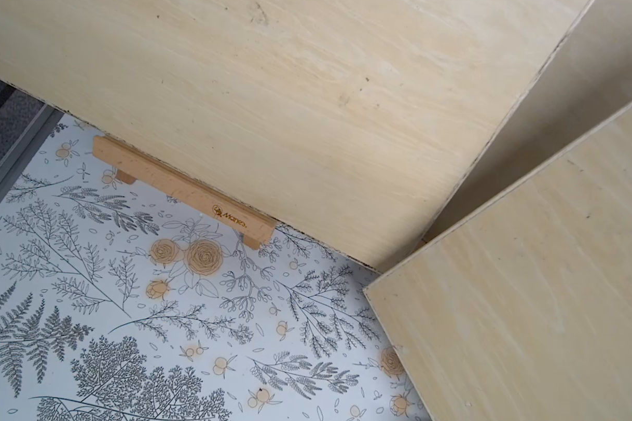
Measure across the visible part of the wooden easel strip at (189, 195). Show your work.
Physical size ≈ 19.0 cm
Edge pixels: (93, 147), (270, 236)
Apparent size = √((270 − 93)² + (236 − 147)²) = 198 px
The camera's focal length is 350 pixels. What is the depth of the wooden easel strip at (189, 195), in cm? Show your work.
Depth = focal length × physical size / apparent size = 350 × 19.0 / 198 = 33.6 cm
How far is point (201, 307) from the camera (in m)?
0.35
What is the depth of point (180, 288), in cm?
35.2
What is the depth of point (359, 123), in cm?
28.0
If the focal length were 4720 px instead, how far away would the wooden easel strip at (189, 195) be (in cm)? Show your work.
Depth = focal length × physical size / apparent size = 4720 × 19.0 / 198 = 452.9 cm
